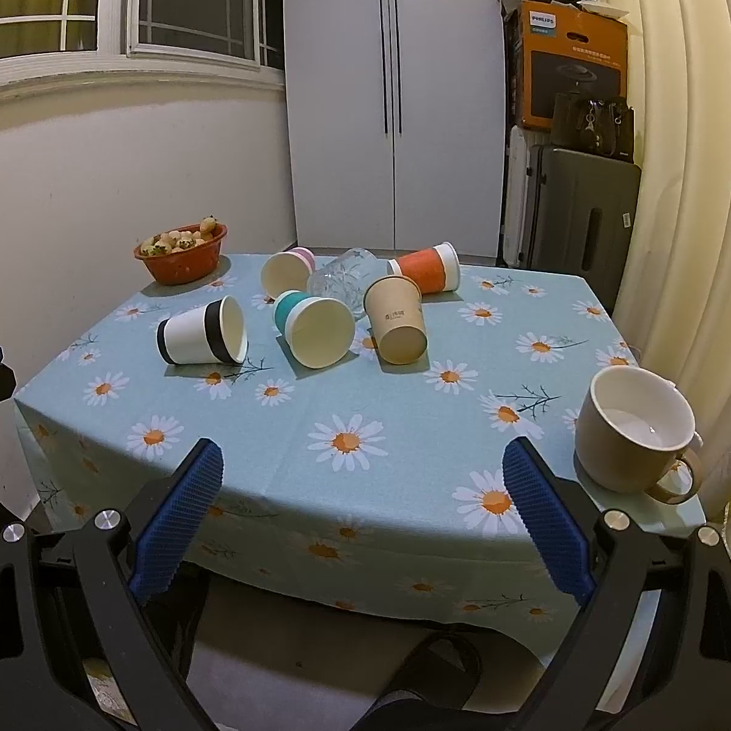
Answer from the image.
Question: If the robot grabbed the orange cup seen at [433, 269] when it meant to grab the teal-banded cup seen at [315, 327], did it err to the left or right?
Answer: Right

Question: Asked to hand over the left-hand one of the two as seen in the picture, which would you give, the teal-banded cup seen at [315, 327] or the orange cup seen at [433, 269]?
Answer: The teal-banded cup

